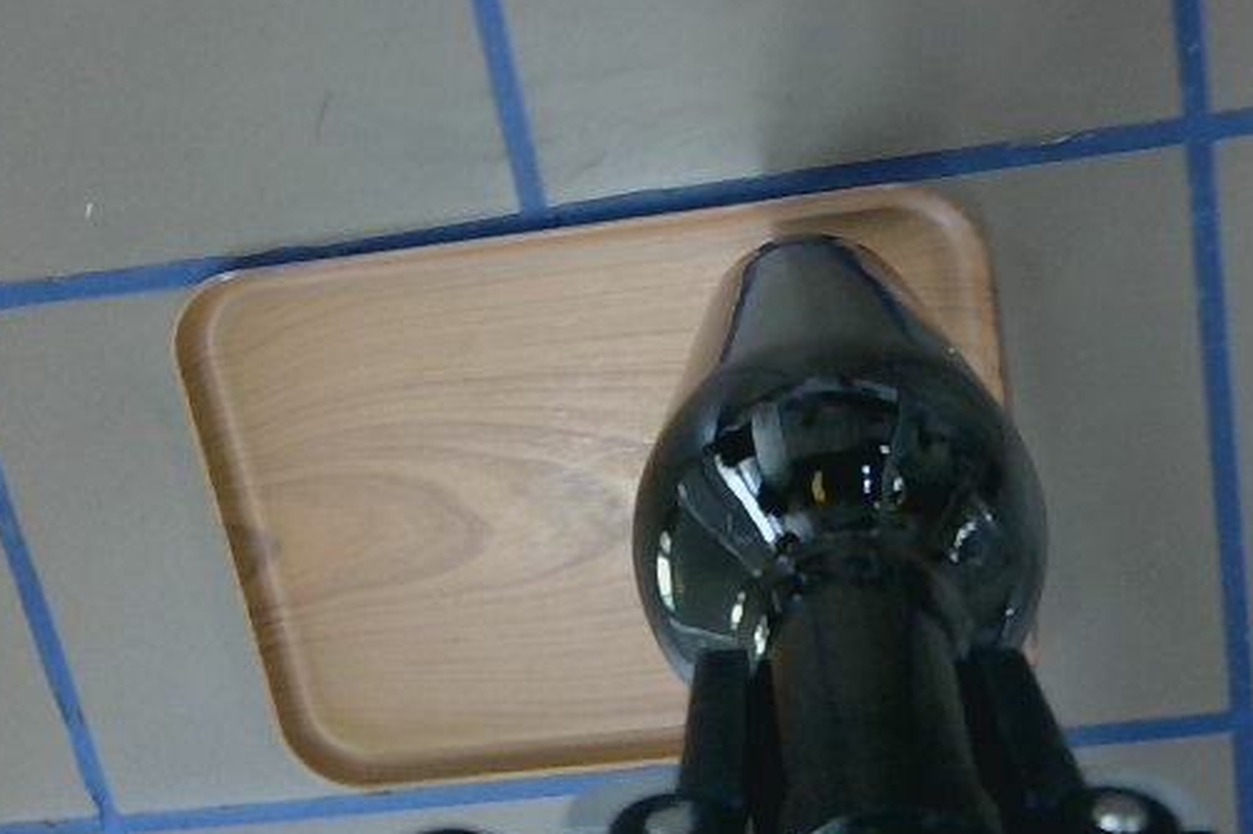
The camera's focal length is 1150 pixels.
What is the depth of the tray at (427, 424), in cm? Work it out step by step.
Physical size ≈ 22.6 cm
Edges: (571, 230), (642, 761)
Size in pixels = √((642 - 571)² + (761 - 230)²) = 536 px
Depth = focal length · physical size / size in pixels = 1150 · 22.6 / 536 = 48.5 cm
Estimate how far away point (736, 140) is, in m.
0.424
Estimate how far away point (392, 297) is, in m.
0.443
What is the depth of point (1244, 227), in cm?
42.2
